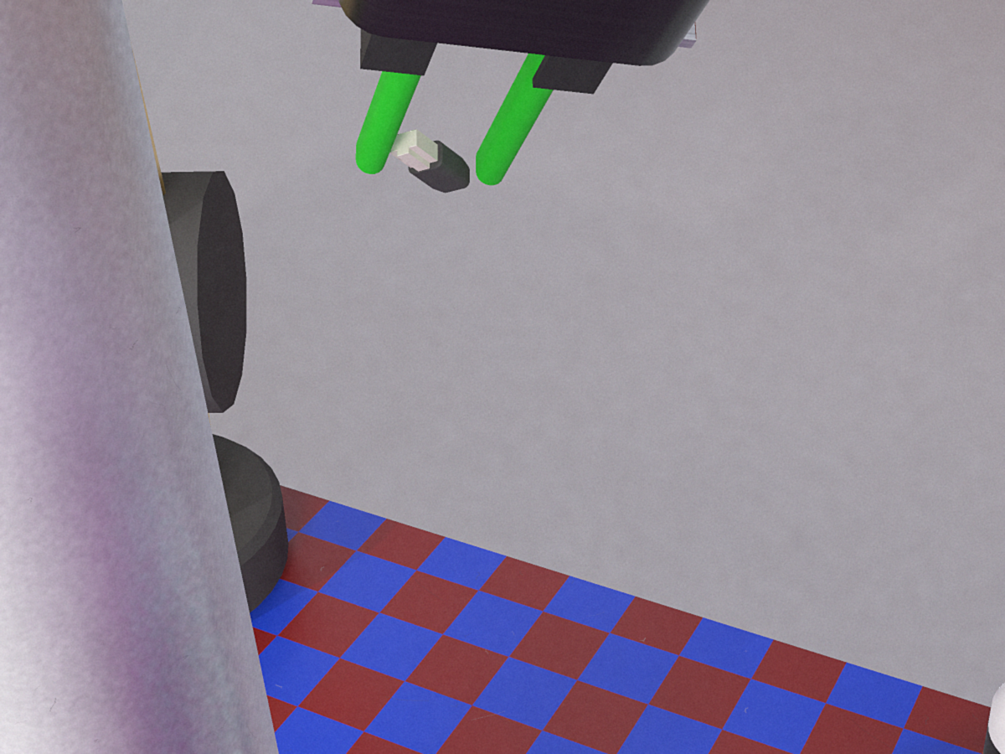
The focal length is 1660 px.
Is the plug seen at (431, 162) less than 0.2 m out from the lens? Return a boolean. false
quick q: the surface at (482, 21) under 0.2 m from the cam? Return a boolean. false
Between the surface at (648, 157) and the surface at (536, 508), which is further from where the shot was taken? the surface at (648, 157)
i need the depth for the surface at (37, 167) 0.13 m
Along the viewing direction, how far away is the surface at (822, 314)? 2.28 m
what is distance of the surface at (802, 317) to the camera 2.27 m
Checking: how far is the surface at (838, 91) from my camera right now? 2.90 m
